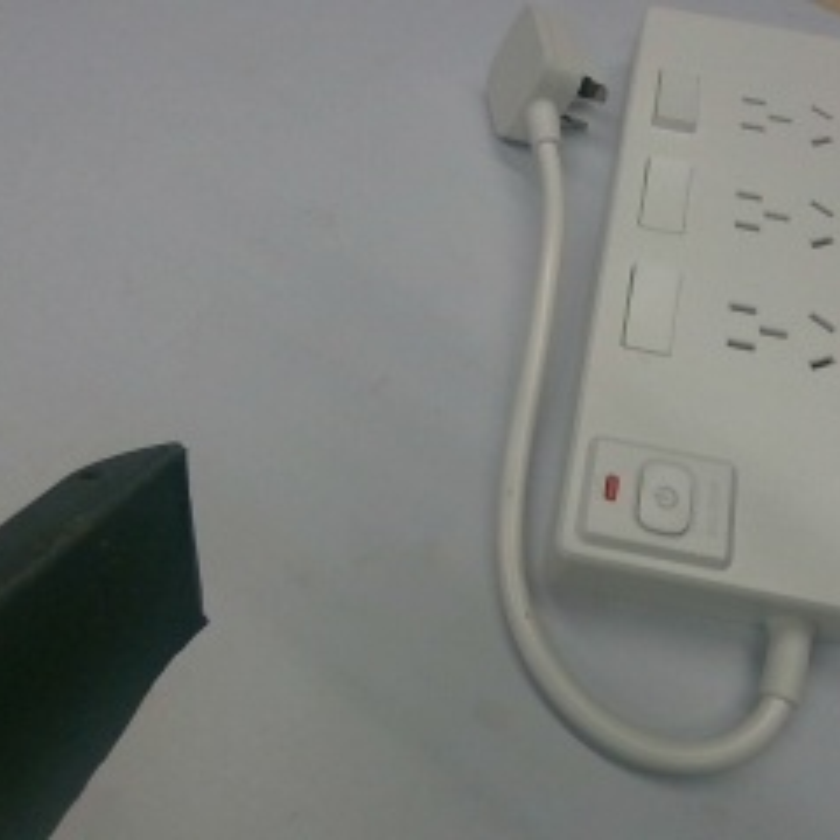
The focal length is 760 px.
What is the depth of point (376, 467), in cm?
21.9
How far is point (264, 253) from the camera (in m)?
0.251
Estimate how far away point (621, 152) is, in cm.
24.8
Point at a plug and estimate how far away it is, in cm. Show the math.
Pixel: (537, 75)
Endpoints: (490, 111), (580, 51)
Apparent size = √((580 - 490)² + (111 - 51)²) = 108 px
True size ≈ 3.8 cm
Distance = focal length × true size / apparent size = 760 × 3.8 / 108 = 26.7 cm
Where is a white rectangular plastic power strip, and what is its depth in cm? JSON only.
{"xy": [726, 498], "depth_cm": 19.2}
